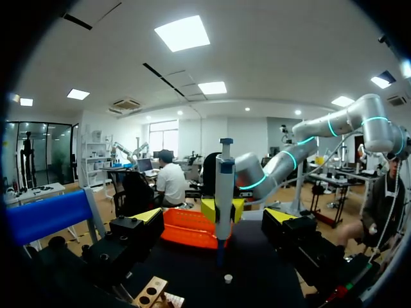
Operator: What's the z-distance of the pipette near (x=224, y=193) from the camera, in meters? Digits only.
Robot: 0.17
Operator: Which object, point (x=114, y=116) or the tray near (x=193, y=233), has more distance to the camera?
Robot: point (x=114, y=116)
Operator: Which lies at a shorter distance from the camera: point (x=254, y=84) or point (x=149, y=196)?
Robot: point (x=149, y=196)
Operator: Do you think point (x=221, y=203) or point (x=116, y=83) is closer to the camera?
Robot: point (x=221, y=203)
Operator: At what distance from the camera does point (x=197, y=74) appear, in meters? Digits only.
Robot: 2.29
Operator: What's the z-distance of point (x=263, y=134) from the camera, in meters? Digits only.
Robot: 5.09
